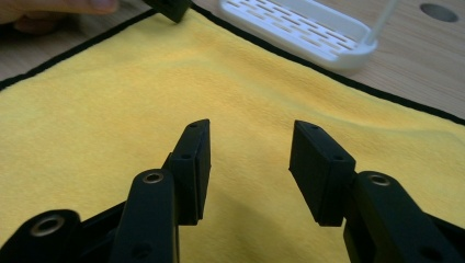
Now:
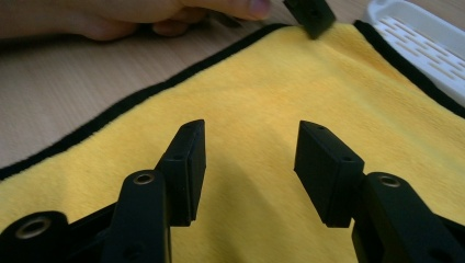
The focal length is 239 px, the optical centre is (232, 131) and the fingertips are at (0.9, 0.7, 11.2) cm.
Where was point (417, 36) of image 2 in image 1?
[267, 4]
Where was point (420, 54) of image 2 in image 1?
[267, 16]
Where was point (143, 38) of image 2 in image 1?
[9, 40]
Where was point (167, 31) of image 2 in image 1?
[30, 29]
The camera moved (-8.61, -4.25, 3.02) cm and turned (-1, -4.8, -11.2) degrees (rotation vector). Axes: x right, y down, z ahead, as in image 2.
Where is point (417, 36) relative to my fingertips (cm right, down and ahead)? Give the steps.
Same point in image 1: (267, 4)
Lens distortion: small
Corrected for the turn = (267, 4) rotated by (1, 4.8, 11.2) degrees = (313, 7)
Disparity in x = 313 − 417 = -104 px
Pixels from centre = 313 − 232 = 81 px
Depth = (focal length × move right − pixels from centre × move ahead) / disparity = (239 × (-8.61) − 81 × 3.02) / (-104) = (-2057.79 − 244.62) / (-104) = -2302.41 / (-104) = 22.1 cm
Right of the camera ≈ 17.3 cm
Down from the camera ≈ -8.8 cm
From the fingertips = (right, down, depth) − fingertips = (17.3, -8.8, 22.1) − (0.9, 0.7, 11.2) = (16.4, -9.5, 10.9) cm
Would closing now pinch that exact spot? no
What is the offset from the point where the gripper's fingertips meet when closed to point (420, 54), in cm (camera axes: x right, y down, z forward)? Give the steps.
Same point in image 1: (267, 16)
Lens distortion: small
Corrected for the turn = (267, 16) rotated by (1, 4.8, 11.2) degrees = (311, 20)
Disparity in x = 311 − 420 = -109 px
Pixels from centre = 311 − 232 = 79 px
Depth = (focal length × move right − pixels from centre × move ahead) / disparity = (239 × (-8.61) − 79 × 3.02) / (-109) = (-2057.79 − 238.58) / (-109) = -2296.37 / (-109) = 21.1 cm
Right of the camera ≈ 16.8 cm
Down from the camera ≈ -6.9 cm
From the fingertips = (right, down, depth) − fingertips = (16.8, -6.9, 21.1) − (0.9, 0.7, 11.2) = (15.9, -7.6, 9.9) cm
Would closing now pinch that exact spot? no
